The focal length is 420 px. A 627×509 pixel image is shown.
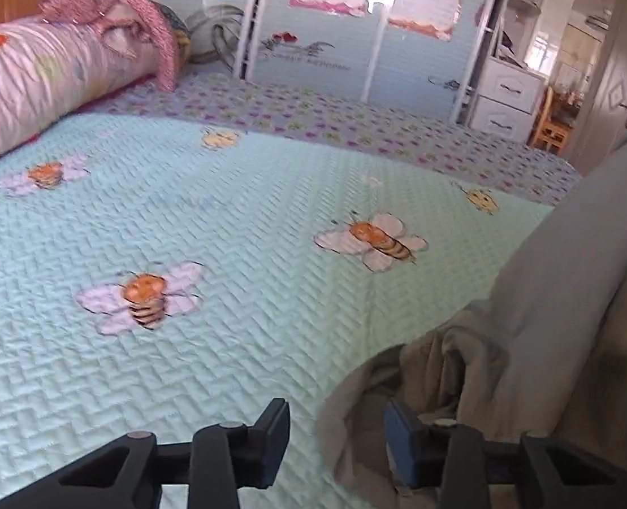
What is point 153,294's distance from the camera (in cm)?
43.2

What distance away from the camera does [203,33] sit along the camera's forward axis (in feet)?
7.160

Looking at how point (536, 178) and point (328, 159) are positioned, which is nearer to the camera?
point (328, 159)

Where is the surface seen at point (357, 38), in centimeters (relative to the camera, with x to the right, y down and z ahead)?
(22.9, -124.5, 216.9)

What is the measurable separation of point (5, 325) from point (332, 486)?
1.160 ft

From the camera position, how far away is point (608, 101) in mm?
2399

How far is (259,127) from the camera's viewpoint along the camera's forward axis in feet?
3.299

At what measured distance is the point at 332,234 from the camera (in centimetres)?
60.0

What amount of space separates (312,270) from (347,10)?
211.3 centimetres

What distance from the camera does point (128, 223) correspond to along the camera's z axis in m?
0.539

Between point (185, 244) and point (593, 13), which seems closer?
point (185, 244)

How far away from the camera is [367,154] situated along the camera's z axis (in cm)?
95.5

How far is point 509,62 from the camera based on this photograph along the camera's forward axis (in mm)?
2167

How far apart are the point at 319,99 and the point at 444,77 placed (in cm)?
124.3

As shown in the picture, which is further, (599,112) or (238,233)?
(599,112)

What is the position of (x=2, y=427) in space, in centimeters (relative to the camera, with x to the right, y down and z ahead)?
(-25.7, 12.9, 25.0)

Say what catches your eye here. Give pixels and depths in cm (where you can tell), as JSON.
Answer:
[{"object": "grey-green garment", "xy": [587, 330]}, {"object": "bee-print quilt", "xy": [174, 238], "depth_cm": 52.8}]

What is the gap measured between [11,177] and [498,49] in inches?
98.01
